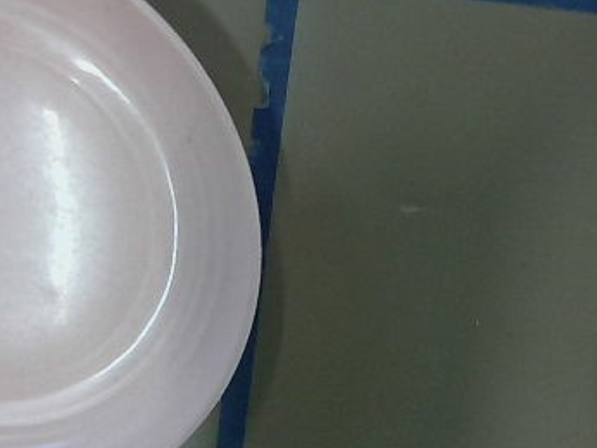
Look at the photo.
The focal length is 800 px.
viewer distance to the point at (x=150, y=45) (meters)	0.249
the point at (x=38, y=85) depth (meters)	0.259
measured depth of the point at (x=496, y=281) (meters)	0.275
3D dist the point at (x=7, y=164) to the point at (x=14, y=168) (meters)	0.003
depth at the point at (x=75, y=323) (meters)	0.283
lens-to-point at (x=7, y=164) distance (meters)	0.267
